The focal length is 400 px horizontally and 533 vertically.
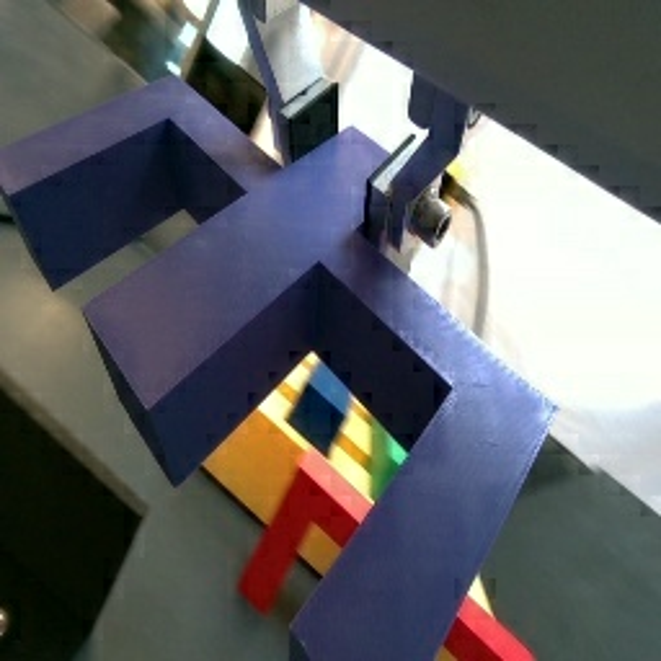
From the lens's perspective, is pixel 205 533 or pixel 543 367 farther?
pixel 543 367

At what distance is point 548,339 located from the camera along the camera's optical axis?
24.23 inches

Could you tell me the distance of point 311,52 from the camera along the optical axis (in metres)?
0.185

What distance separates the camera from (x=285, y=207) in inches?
6.64

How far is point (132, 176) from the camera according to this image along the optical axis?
196 mm

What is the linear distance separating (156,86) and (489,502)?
0.213 metres

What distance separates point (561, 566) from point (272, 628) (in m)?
0.340

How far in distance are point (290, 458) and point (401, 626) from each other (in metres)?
0.182

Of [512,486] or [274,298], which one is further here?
[274,298]

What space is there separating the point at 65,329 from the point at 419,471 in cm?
29.7

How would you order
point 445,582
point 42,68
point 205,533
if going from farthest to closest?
1. point 42,68
2. point 205,533
3. point 445,582

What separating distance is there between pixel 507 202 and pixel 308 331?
1.791 ft

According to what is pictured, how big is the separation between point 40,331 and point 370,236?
0.252 meters

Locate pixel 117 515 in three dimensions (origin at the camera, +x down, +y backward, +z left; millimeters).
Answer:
(53, -151, 78)

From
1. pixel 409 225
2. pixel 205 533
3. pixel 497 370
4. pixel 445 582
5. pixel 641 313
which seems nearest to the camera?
pixel 445 582

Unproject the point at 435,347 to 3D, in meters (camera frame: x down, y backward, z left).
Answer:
(0.005, -0.141, -0.039)

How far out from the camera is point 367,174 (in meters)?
0.184

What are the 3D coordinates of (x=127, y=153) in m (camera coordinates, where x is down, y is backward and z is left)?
(-0.063, -0.190, 0.093)

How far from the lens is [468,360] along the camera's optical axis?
0.457 feet

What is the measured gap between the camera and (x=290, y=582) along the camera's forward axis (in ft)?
0.854

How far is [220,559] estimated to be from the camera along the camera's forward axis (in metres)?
0.237

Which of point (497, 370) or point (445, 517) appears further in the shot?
point (497, 370)

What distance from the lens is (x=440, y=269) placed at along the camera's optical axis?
643mm
